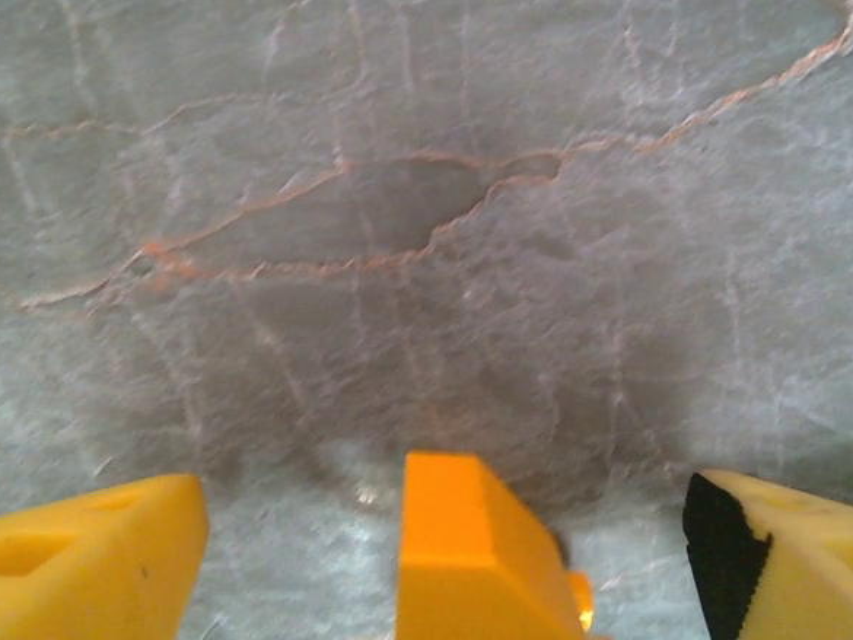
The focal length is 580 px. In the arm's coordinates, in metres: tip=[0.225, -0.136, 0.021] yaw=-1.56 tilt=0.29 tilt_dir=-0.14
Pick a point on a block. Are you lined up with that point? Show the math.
Block: pixel (483, 575)
Where the gripper would land: (436, 503)
Offset right in the image ~ 0.005 m
Offset up in the image ~ 0.002 m
Image right, in the arm's axes = (cos(yaw), sin(yaw)) = (cos(-1.56), sin(-1.56)) = (0.011, -1.000)
Image up, in the arm's axes = (-sin(yaw), cos(yaw)) = (1.000, 0.011)
Move = offset right * image right + offset up * image up = 0.005 * (0.011, -1.000) + 0.002 * (1.000, 0.011) = (0.002, -0.005) m
Goal = tip + move = (0.225, -0.136) + (0.002, -0.005) = (0.227, -0.141) m
Distance to move = sqrt(0.002**2 + (-0.005)**2) = 0.005 m
Lined up (within 0.02 m)? 0.005 < 0.02, so yes
